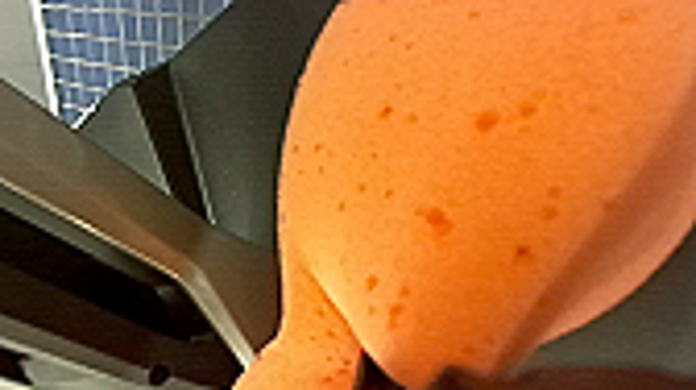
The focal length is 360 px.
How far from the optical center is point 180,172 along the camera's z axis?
370 mm

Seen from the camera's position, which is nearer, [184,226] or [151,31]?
[184,226]

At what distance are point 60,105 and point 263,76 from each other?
826 mm

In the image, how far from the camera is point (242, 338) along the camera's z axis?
17.8cm

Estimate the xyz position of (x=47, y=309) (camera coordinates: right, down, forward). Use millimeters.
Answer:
(-120, 46, 148)

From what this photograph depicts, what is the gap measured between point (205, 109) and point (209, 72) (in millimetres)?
37

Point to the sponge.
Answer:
(466, 176)

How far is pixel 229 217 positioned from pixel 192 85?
144 mm

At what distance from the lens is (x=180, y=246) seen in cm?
17.2

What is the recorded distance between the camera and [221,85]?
0.354m

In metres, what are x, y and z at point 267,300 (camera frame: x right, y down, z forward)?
(-0.038, 0.055, 0.194)

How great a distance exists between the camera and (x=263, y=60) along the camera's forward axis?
12.84 inches

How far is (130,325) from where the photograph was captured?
171 millimetres

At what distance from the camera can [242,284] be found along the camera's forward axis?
18.9 cm

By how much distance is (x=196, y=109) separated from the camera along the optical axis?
14.77 inches

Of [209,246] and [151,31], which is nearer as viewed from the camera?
[209,246]

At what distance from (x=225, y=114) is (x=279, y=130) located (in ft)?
0.226
